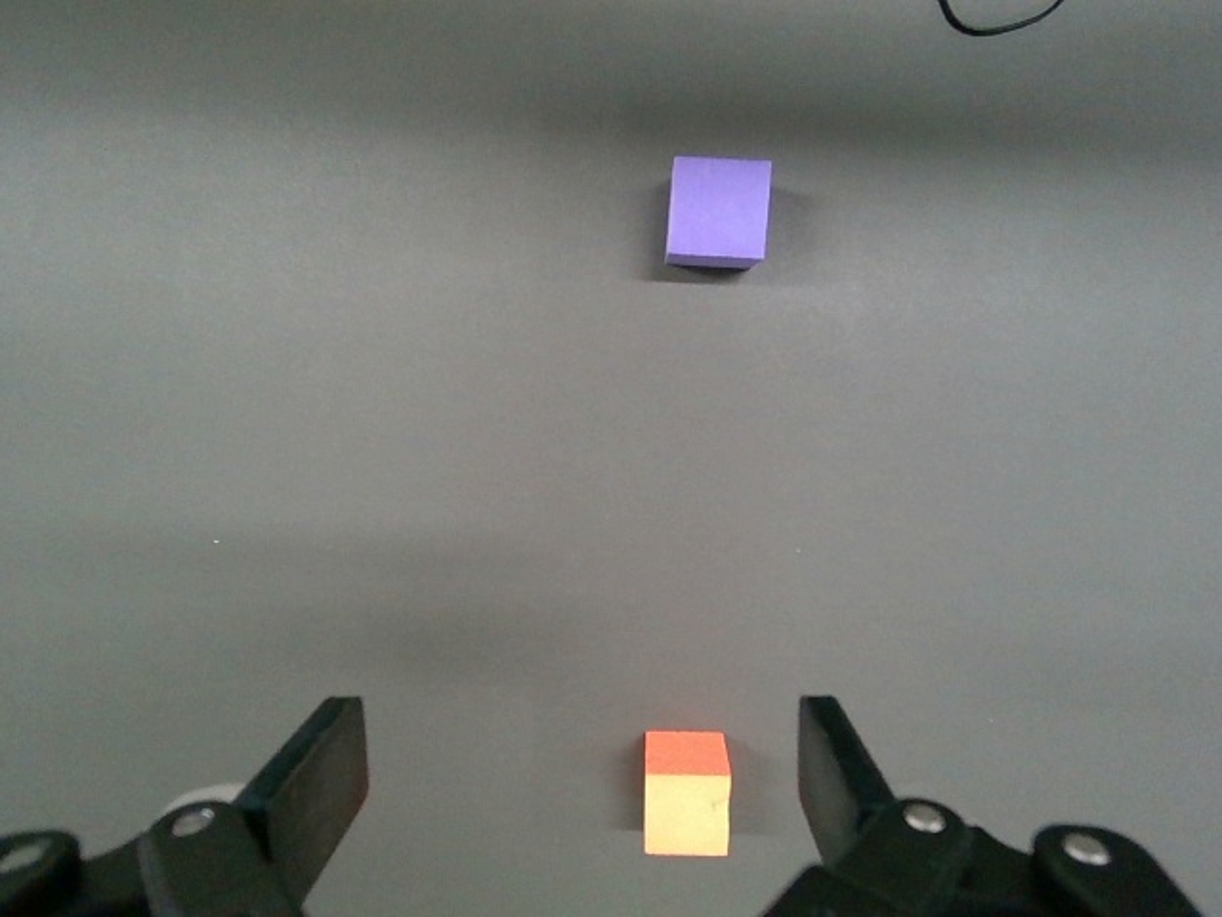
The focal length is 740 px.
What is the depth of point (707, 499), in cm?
54.8
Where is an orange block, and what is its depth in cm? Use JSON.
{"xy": [688, 795], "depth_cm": 51.7}
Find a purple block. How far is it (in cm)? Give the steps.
Position in the image: (718, 211)
Edges: (669, 210), (770, 216)
Span in the image = sqrt((770 - 669)**2 + (216 - 210)**2) = 101 px
Real span ~ 6.3 cm
Depth = focal length * real span / span in the image = 740 * 6.3 / 101 = 46.2 cm
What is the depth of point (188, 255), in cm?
54.0
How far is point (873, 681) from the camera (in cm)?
56.2
